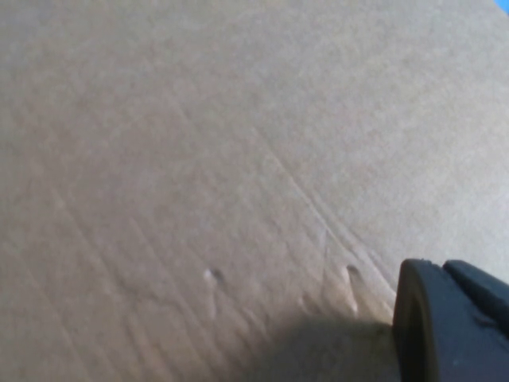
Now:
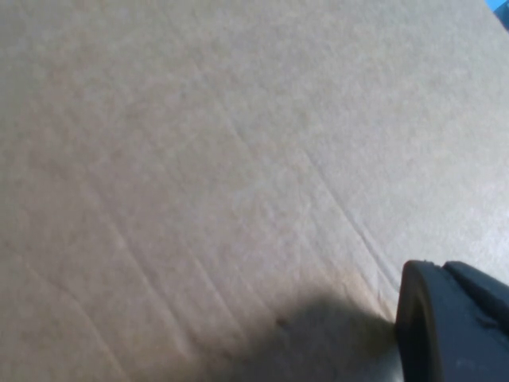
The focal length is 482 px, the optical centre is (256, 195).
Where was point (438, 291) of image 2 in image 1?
on the gripper
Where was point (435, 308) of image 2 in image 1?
on the gripper
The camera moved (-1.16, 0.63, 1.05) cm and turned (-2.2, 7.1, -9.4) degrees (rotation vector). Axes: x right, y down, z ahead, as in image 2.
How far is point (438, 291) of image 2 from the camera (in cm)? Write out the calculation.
Same point in image 1: it moves with the camera, so can't triangulate
Depth by eye ≈ 9.7 cm
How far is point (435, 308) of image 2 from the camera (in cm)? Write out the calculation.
Same point in image 1: it moves with the camera, so can't triangulate
Depth by eye ≈ 9.1 cm
